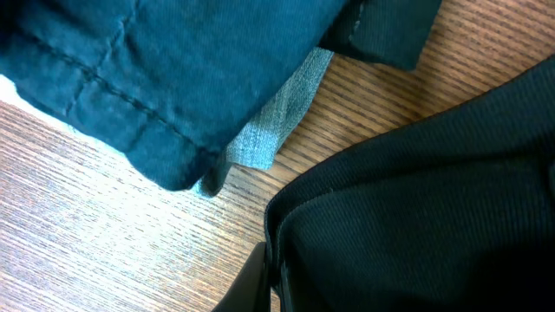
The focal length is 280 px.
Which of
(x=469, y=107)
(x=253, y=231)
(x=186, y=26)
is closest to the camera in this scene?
(x=186, y=26)

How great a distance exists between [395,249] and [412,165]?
0.03 m

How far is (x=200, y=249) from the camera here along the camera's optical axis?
0.11 metres

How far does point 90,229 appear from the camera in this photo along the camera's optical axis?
115 millimetres

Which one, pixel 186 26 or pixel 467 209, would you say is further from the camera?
pixel 467 209

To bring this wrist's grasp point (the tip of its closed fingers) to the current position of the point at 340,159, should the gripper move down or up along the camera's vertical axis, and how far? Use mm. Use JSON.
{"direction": "up", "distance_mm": 33}

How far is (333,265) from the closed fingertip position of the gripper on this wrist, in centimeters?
2.4

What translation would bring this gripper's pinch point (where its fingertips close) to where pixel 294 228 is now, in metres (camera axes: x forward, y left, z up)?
(0.006, -0.007, 0.008)

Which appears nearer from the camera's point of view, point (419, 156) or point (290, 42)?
point (290, 42)

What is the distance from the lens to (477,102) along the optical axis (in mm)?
83

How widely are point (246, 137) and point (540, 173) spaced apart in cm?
9.1

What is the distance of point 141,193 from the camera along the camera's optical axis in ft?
0.35

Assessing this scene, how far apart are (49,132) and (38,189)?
2.6 cm

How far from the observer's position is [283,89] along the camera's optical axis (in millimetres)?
75

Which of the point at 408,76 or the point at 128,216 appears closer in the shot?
the point at 408,76

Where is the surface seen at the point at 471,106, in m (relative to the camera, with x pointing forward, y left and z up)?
(0.084, -0.058, 0.015)

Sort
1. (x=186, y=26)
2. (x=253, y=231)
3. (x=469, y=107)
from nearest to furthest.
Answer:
1. (x=186, y=26)
2. (x=469, y=107)
3. (x=253, y=231)

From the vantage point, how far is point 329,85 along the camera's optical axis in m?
0.09

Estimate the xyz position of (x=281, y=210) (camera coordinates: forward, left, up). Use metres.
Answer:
(0.101, -0.001, -0.019)

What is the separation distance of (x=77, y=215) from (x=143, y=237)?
0.097 feet

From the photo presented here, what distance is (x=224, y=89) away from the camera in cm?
4.9

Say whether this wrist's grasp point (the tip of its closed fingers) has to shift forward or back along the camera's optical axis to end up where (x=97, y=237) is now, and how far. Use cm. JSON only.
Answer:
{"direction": "forward", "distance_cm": 2.0}

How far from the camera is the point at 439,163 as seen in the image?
0.09 metres

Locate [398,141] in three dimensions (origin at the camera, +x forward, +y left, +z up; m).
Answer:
(0.089, -0.038, 0.005)

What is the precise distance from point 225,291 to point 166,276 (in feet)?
0.08

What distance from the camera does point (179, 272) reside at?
0.11m
